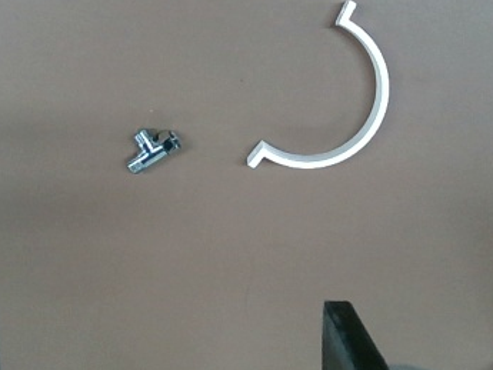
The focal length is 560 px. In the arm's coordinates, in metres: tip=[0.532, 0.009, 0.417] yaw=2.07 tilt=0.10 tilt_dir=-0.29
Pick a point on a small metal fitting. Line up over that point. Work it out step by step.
Small metal fitting: pixel (156, 145)
Spot straight below the gripper: (215, 103)
Offset right in the picture ≈ -0.061 m
Offset up in the picture ≈ -0.041 m
Picture right, in the arm's axes = (cos(yaw), sin(yaw)) = (cos(2.07), sin(2.07)) = (-0.479, 0.878)
Picture up, in the arm's axes = (-sin(yaw), cos(yaw)) = (-0.878, -0.479)
Move = offset right × picture right + offset up × picture up = -0.061 × (-0.479, 0.878) + (-0.041) × (-0.878, -0.479) = (0.065, -0.034) m
Target = tip + move = (0.532, 0.009) + (0.065, -0.034) = (0.597, -0.025) m
Distance to move = √(0.065² + (-0.034)²) = 0.073 m
Lined up before moving (within 0.02 m)? 0.073 ≥ 0.02, so no
